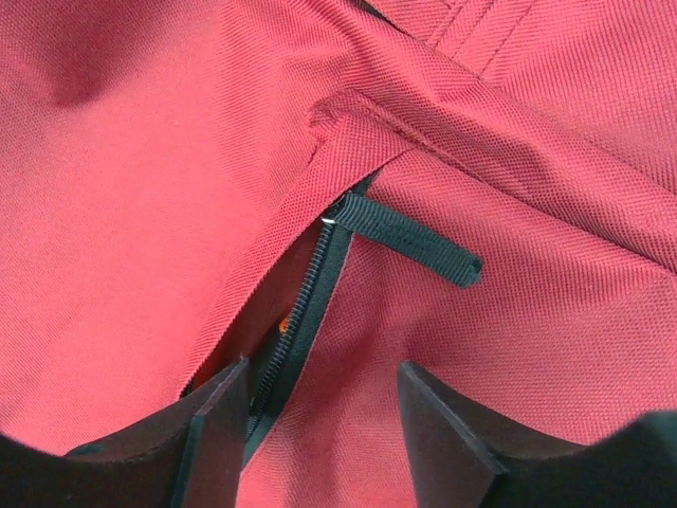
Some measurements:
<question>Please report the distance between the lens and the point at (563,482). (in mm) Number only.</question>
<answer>46</answer>
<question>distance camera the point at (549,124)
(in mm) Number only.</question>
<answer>135</answer>
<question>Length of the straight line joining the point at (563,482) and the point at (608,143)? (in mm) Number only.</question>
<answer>124</answer>
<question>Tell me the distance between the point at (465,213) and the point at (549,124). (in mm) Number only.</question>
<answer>35</answer>
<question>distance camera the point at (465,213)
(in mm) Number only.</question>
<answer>137</answer>
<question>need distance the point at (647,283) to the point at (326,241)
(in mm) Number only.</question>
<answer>94</answer>
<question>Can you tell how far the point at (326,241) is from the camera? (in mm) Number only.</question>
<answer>134</answer>
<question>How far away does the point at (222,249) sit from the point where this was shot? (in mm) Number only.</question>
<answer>186</answer>
